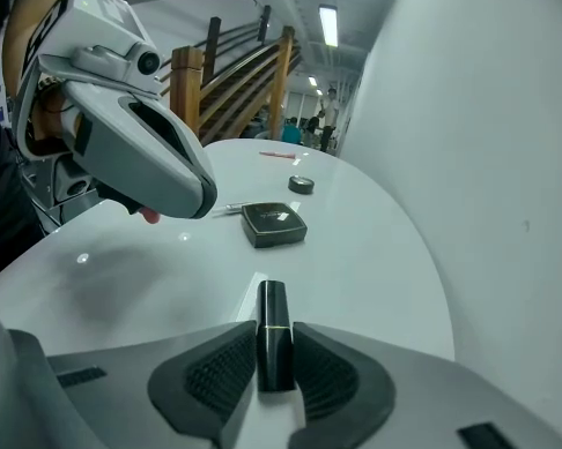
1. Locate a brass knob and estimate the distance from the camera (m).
I can't spot any brass knob.
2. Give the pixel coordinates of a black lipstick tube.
<272, 307>
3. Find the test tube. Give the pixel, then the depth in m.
I don't see the test tube anywhere in the frame.
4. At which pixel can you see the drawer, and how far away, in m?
The camera can't see the drawer from here.
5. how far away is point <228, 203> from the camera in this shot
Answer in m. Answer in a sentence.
From the look of it, point <228, 203> is 0.256 m from the camera.
